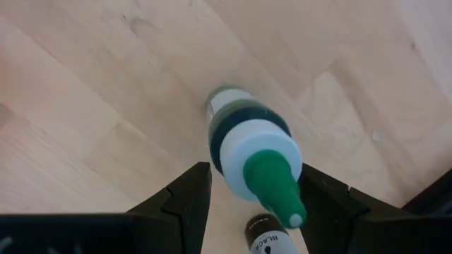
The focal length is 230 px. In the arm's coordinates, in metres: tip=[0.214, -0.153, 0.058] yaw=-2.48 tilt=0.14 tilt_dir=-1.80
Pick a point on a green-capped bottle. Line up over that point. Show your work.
Green-capped bottle: pixel (248, 137)
Where the gripper would land: (248, 166)
Error right in the image ≈ -0.006 m
Error up in the image ≈ 0.024 m
Image right, in the arm's axes = (cos(yaw), sin(yaw)) = (cos(-2.48), sin(-2.48)) = (-0.789, -0.614)
Image up, in the arm's axes = (-sin(yaw), cos(yaw)) = (0.614, -0.789)
Move = error right × image right + error up × image up = -0.006 × (-0.789, -0.614) + 0.024 × (0.614, -0.789) = (0.019, -0.015) m
Goal = tip + move = (0.214, -0.153) + (0.019, -0.015) = (0.233, -0.168) m
Length of the move = √(0.019² + (-0.015)²) = 0.024 m
Lined up before the move (within 0.02 m)? 0.024 ≥ 0.02, so no
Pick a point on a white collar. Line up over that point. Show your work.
White collar: pixel (244, 159)
Where the gripper would land: (248, 166)
Error right in the image ≈ -0.008 m
Error up in the image ≈ 0.016 m
Image right, in the arm's axes = (cos(yaw), sin(yaw)) = (cos(-2.48), sin(-2.48)) = (-0.789, -0.614)
Image up, in the arm's axes = (-sin(yaw), cos(yaw)) = (0.614, -0.789)
Move = error right × image right + error up × image up = -0.008 × (-0.789, -0.614) + 0.016 × (0.614, -0.789) = (0.016, -0.008) m
Goal = tip + move = (0.214, -0.153) + (0.016, -0.008) = (0.230, -0.161) m
Length of the move = √(0.016² + (-0.008)²) = 0.018 m
Lined up before the move (within 0.02 m)? 0.018 < 0.02, so yes
